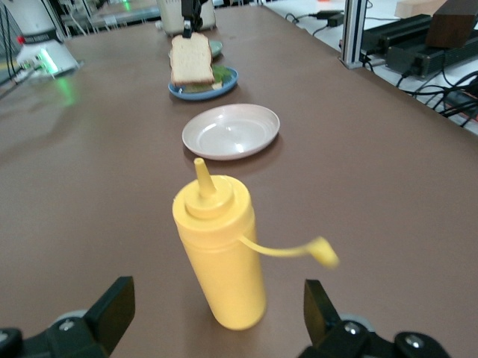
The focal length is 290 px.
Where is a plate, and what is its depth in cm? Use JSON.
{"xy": [229, 132], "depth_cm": 60.6}
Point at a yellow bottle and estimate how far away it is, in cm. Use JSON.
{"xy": [213, 212], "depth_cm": 20.4}
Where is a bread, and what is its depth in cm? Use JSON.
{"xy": [191, 56], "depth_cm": 73.8}
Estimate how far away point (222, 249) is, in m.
0.215
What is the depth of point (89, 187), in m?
0.532
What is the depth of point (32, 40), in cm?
107.1
